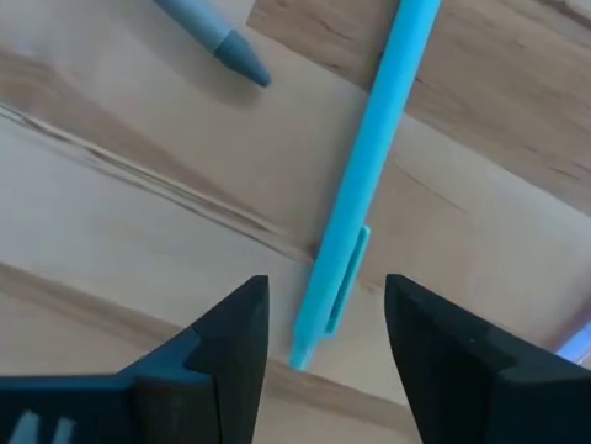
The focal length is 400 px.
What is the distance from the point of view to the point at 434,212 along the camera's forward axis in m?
0.120

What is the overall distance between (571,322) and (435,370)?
0.309 feet

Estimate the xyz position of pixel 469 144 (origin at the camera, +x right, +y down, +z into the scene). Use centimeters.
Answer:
(5.0, -2.2, 11.4)

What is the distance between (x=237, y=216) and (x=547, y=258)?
10.1cm

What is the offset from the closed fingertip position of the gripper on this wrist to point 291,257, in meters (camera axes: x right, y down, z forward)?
(-0.012, -0.008, 0.012)

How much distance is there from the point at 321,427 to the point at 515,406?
107 mm

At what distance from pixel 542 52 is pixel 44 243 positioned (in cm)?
14.8

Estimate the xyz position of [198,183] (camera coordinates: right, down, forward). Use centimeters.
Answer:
(-2.7, -1.1, 11.1)

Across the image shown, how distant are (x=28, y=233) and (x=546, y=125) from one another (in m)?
0.151

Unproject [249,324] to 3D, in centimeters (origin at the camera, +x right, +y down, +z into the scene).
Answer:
(-0.9, 2.0, 7.8)

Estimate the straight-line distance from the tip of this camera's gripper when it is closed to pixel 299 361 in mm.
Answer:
38

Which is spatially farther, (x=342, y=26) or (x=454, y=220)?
(x=454, y=220)

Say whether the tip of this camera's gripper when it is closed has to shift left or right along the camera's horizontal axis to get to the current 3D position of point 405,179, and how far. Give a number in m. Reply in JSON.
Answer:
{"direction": "right", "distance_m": 0.022}

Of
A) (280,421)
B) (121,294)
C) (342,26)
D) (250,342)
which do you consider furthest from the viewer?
(280,421)

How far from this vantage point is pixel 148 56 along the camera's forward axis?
0.099m

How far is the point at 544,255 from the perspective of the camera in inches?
5.08

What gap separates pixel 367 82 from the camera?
10.5cm

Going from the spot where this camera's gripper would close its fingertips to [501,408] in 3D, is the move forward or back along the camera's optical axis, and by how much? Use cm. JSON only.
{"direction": "back", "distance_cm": 5.2}

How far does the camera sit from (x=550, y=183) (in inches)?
4.73

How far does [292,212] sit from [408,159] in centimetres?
3.6

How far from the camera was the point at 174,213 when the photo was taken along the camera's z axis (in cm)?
11.4

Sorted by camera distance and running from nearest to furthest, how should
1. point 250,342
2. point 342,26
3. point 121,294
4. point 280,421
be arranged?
1. point 250,342
2. point 342,26
3. point 121,294
4. point 280,421

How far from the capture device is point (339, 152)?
11.1cm

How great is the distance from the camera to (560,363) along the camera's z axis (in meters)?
0.062

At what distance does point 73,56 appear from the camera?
9.7cm

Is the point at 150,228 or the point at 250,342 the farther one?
the point at 150,228

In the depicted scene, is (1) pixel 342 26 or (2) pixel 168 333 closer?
(1) pixel 342 26
